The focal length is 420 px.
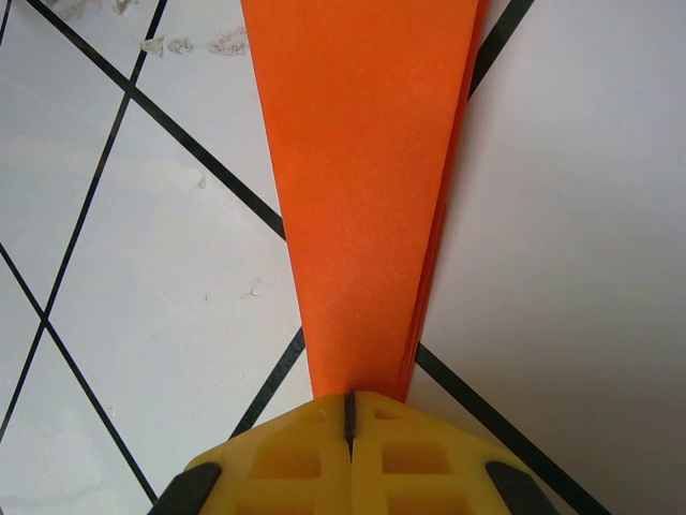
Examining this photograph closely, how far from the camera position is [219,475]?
61 mm

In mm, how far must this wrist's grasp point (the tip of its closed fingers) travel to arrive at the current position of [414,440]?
25

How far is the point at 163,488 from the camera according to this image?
0.133m

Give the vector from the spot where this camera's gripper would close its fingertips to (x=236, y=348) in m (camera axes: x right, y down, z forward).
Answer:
(-0.031, -0.011, 0.022)

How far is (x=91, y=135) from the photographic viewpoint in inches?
5.87

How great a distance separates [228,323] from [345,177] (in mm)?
53

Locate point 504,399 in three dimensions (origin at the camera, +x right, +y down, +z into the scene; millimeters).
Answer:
(30, 26, 79)

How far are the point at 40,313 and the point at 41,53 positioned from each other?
10.4 cm

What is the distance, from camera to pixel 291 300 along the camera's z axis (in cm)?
10.5

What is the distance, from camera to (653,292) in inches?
2.64

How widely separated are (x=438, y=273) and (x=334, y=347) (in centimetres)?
2.8

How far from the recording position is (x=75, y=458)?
6.29 inches

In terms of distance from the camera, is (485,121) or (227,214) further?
(227,214)

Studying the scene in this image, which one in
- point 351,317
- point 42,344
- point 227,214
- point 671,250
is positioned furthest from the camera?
point 42,344

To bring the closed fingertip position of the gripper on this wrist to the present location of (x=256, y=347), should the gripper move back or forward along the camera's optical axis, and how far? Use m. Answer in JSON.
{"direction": "forward", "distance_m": 0.018}

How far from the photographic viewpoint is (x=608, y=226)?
7.0 centimetres

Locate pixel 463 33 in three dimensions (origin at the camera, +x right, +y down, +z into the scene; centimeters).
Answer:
(2.2, -4.2, 7.8)

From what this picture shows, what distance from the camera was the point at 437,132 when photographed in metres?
0.082

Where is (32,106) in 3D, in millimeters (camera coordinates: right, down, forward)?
(-127, -63, 171)

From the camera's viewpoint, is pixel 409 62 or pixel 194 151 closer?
pixel 409 62

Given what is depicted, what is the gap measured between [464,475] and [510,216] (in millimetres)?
45

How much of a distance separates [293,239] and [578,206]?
0.193 ft

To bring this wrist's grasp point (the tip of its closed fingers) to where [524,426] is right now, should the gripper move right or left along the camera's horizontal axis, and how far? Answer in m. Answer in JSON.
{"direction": "right", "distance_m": 0.032}

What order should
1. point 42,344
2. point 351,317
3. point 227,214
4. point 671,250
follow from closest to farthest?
point 671,250
point 351,317
point 227,214
point 42,344

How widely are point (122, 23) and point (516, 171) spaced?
136mm

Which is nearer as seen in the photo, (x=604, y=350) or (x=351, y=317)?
(x=604, y=350)

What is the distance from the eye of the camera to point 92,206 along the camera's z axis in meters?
0.150
